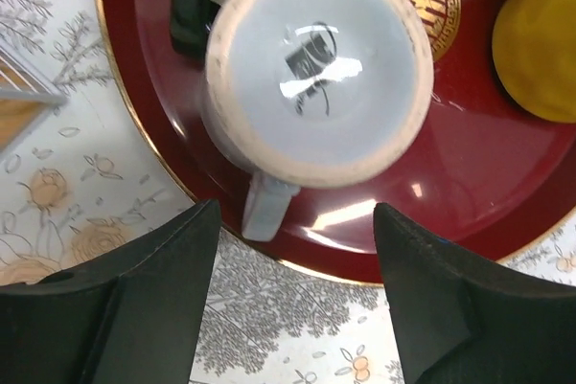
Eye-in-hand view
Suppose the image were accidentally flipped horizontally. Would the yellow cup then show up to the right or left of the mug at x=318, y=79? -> Left
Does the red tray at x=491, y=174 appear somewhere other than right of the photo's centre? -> No
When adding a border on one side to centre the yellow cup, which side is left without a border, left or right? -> Left
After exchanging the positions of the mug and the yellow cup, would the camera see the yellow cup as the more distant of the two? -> No
